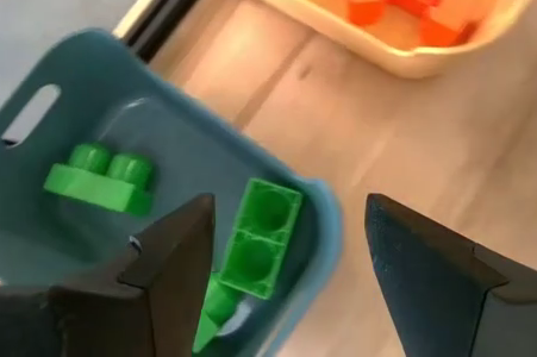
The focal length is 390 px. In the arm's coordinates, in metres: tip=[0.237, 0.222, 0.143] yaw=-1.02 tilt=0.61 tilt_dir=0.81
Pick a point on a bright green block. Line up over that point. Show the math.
Bright green block: at (270, 206)
Where the gripper would land: (318, 228)
Error right in the image ≈ -0.028 m
Error up in the image ≈ 0.014 m
Image right, in the arm's axes = (cos(yaw), sin(yaw)) = (cos(-1.02), sin(-1.02)) = (0.523, -0.852)
Image up, in the arm's axes = (-sin(yaw), cos(yaw)) = (0.852, 0.523)
Move = error right × image right + error up × image up = -0.028 × (0.523, -0.852) + 0.014 × (0.852, 0.523) = (-0.003, 0.031) m
New position = tip + move = (0.237, 0.222) + (-0.003, 0.031) = (0.234, 0.253) m
Distance to move = √((-0.003)² + 0.031²) = 0.031 m
Lined up already (within 0.02 m)? 0.031 ≥ 0.02, so no
